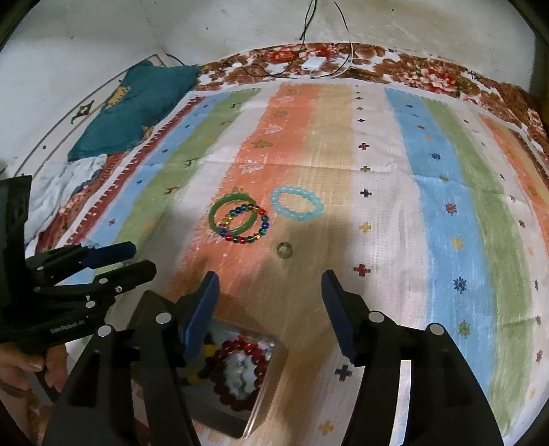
If I'm looking through this camera, how far away is the striped mat at (433, 205)?
=> 9.8 in
Say whether the spot at (256, 105) is located less than 9 in from the camera that shot this. Yes or no?
=> No
How far does the camera sit from the metal box at (271, 374)?
=> 5.1 in
So how far away from us is the teal cushion at (134, 107) in this picture?
=> 22.4 in
Give me the depth of the spot at (199, 55).
=> 33.5 in
How far apart are the teal cushion at (134, 107) and the striped mat at (433, 205) in real space, point to point?
=> 34.8 in
Camera distance of the spot at (195, 167)?
=> 15.6 in
distance camera the spot at (408, 365)
=> 5.8 in
